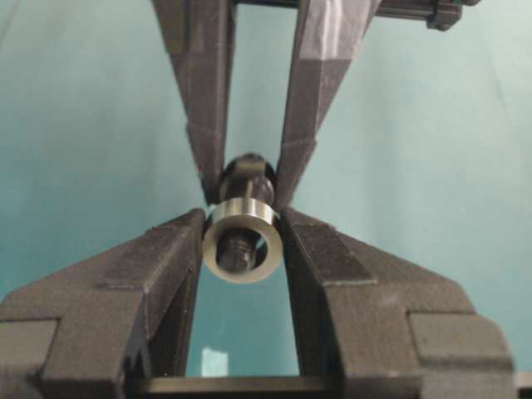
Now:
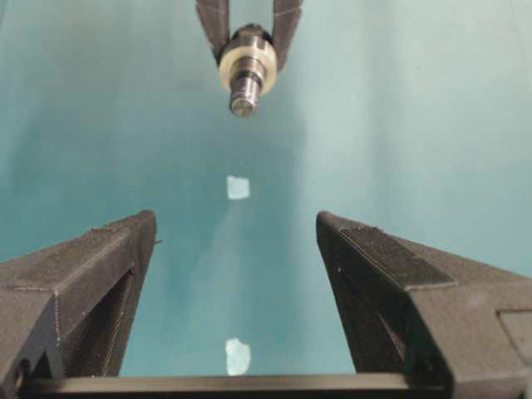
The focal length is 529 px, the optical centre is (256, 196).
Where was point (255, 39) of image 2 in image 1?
[254, 173]
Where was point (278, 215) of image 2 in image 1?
hidden
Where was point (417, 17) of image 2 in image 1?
[429, 147]
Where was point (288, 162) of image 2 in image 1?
[275, 314]
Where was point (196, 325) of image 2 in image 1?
out of view
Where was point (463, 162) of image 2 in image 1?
hidden
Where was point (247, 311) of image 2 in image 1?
out of view
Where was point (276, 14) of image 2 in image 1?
[284, 144]
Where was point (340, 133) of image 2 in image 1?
hidden
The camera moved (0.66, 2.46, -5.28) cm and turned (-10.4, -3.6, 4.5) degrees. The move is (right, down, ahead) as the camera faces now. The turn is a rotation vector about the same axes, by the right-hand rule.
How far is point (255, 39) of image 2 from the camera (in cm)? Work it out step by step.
In image 1: (254, 173)
Lens distortion: small
Corrected for the turn = (254, 173) rotated by (10.4, 3.6, -4.5) degrees = (282, 74)
Parallax in y = 74 - 39 = 35 px
Pixels from centre = 74 - 196 = -122 px
Depth = (focal length × move down - pixels from centre × move ahead) / parallax = (529 × 2.46 - (-122) × (-5.28)) / 35 = (1301.34 - 644.16) / 35 = 657.18 / 35 = 18.8 cm
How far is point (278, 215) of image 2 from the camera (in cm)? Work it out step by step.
In image 1: hidden, so can't triangulate
Depth ≈ 26.1 cm
